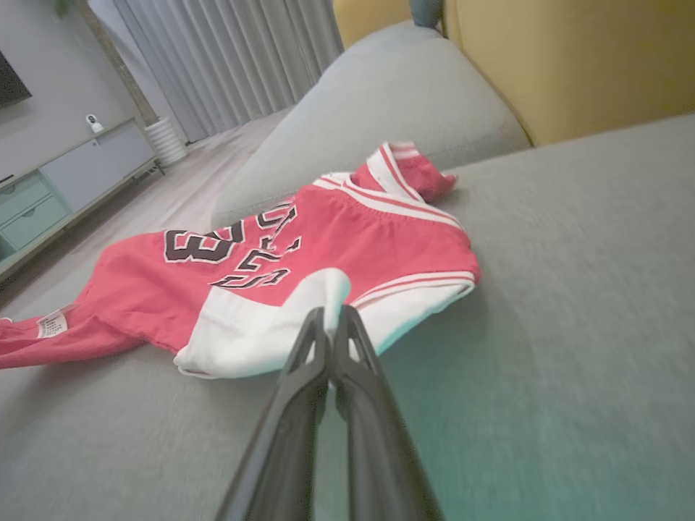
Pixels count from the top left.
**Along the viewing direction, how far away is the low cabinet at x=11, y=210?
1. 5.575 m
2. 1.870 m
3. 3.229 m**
2

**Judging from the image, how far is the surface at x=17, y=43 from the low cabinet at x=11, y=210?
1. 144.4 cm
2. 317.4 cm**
1

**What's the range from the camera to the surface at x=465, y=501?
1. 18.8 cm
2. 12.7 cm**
2

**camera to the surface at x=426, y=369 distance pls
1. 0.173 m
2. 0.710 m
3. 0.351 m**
1

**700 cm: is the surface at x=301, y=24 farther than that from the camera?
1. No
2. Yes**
1

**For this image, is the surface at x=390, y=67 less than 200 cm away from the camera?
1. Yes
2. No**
1

